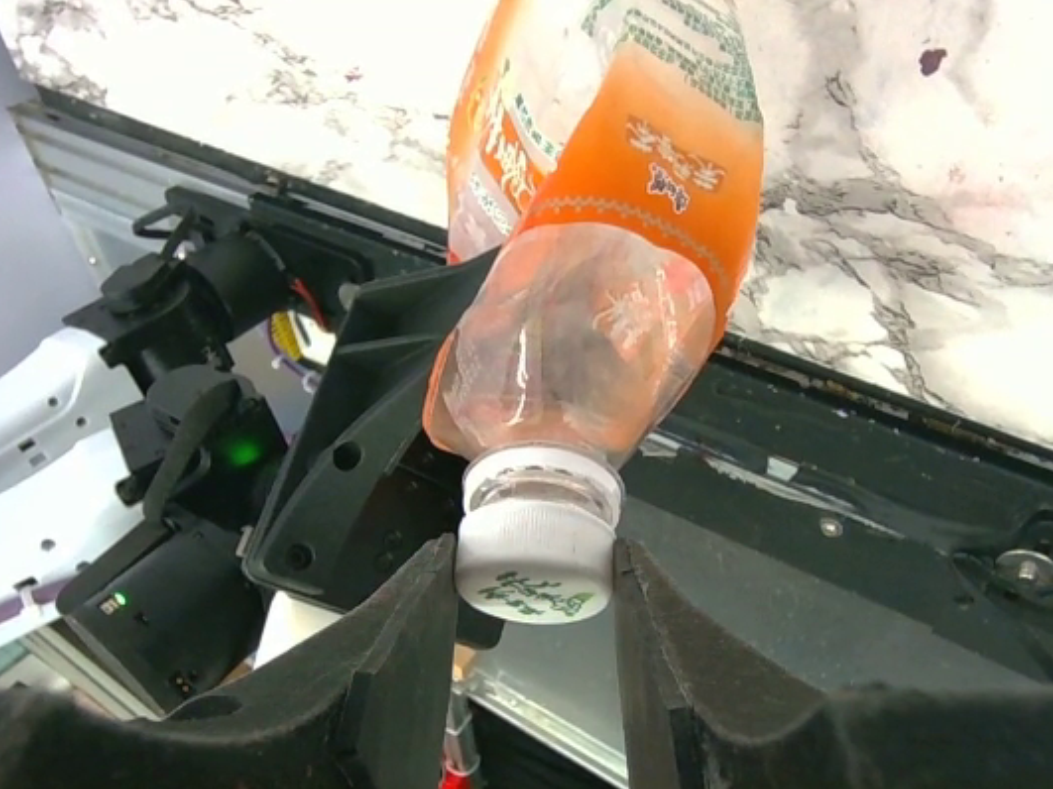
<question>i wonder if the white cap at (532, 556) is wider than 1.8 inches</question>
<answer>no</answer>
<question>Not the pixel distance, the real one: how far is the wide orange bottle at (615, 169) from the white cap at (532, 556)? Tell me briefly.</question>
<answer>roughly 2.9 inches</answer>
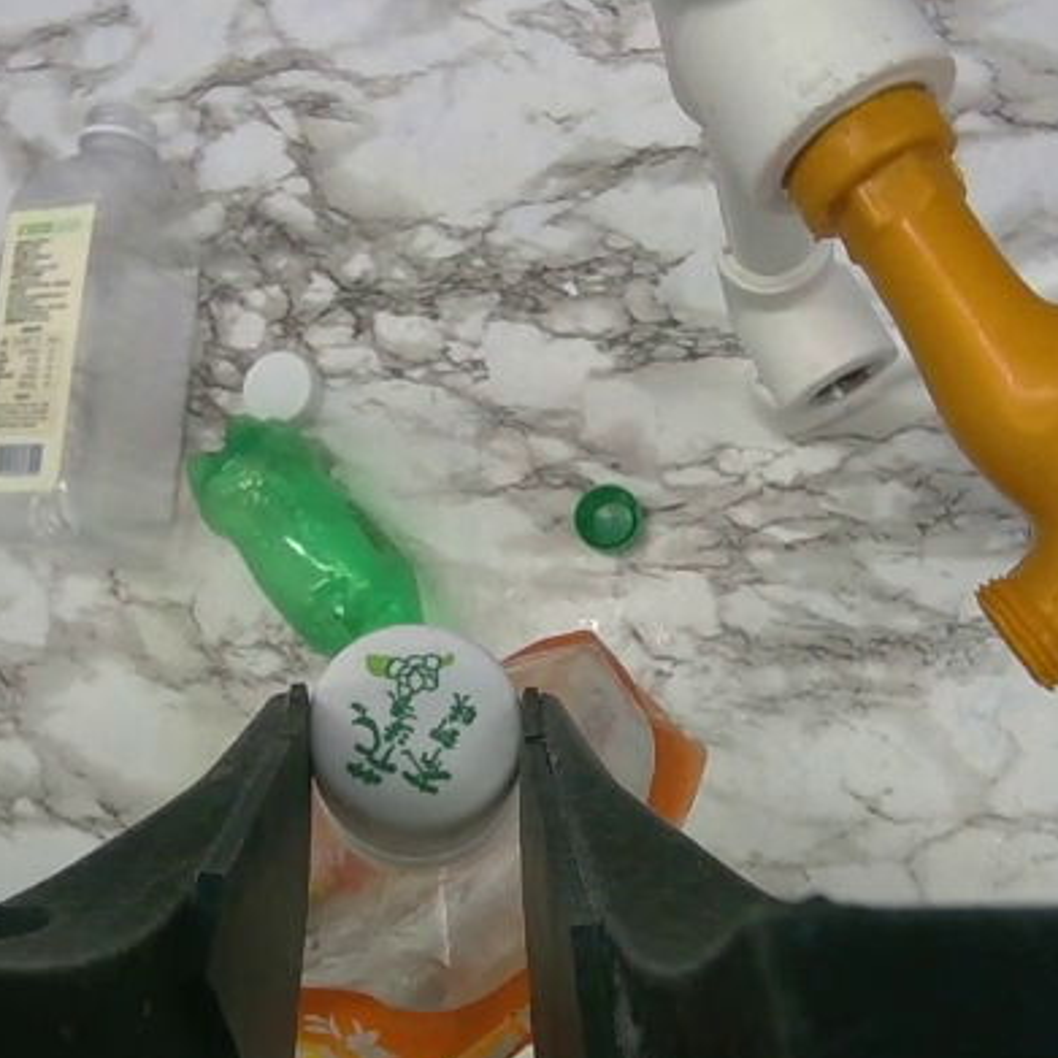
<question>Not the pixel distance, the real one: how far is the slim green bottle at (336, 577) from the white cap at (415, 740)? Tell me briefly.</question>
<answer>roughly 13.0 inches</answer>
